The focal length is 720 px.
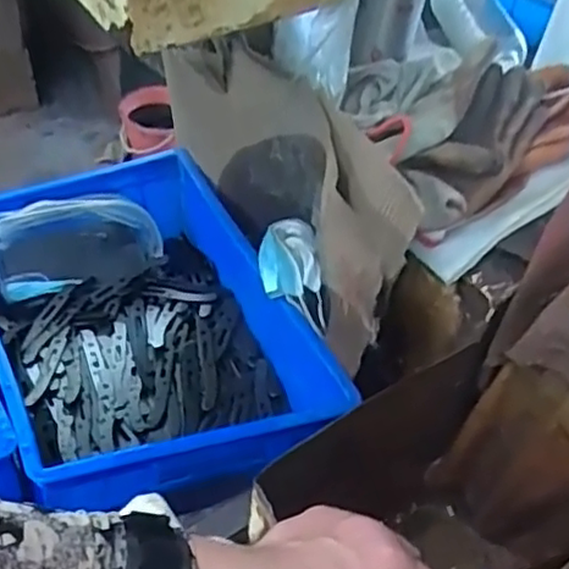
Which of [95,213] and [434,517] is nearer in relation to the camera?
[434,517]

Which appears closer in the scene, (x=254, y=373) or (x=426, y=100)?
(x=426, y=100)

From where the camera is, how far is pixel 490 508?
0.633 metres

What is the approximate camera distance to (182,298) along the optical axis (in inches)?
32.37

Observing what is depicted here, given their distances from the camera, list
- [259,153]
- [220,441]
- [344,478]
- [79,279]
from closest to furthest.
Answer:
1. [220,441]
2. [344,478]
3. [259,153]
4. [79,279]

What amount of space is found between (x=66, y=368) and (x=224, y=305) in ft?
0.630

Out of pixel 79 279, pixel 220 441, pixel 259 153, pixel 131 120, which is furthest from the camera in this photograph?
pixel 131 120

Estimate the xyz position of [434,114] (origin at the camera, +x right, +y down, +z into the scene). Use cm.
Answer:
(12.7, -14.4, 65.6)

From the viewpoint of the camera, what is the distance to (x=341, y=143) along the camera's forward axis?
1.980ft

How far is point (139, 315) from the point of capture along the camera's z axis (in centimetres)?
80.9

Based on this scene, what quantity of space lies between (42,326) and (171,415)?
0.177 m

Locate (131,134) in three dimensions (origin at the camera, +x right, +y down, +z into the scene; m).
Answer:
(-0.446, -0.427, 2.127)

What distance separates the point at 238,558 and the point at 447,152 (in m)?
0.389

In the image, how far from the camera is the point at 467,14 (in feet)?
3.205

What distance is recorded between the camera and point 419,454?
2.155 ft

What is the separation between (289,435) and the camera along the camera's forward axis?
2.077 feet

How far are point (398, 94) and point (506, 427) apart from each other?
1.037 feet

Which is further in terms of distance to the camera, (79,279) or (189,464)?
(79,279)

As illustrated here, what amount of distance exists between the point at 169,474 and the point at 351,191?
0.275 m

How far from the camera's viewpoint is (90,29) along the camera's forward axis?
6.377 ft

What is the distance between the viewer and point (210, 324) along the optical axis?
0.804 meters

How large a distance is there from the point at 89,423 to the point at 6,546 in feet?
1.254

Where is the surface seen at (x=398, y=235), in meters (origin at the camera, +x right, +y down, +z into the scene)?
(0.086, -0.036, 0.568)
